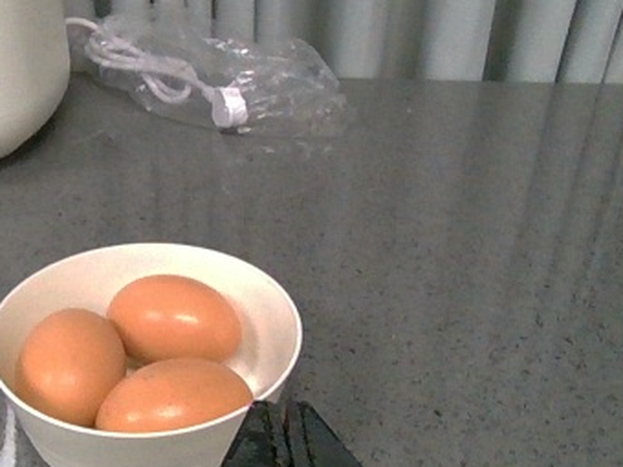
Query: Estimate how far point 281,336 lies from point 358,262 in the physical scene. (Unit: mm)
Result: 133 millimeters
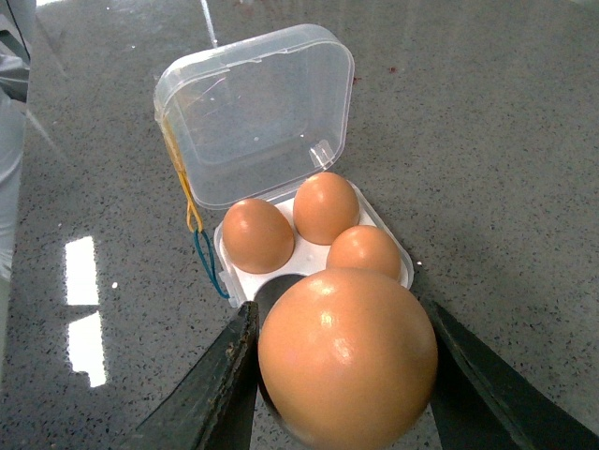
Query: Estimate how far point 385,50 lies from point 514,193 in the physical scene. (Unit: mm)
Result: 252 millimeters
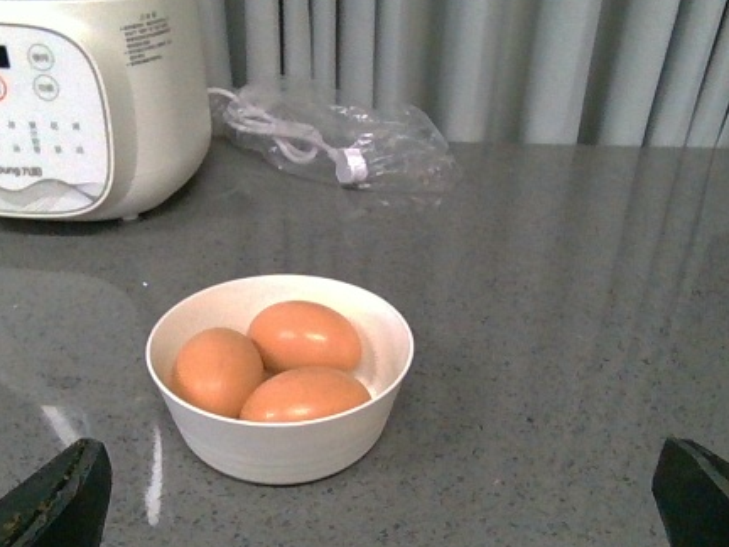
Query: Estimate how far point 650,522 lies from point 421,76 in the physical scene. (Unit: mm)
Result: 554 millimeters
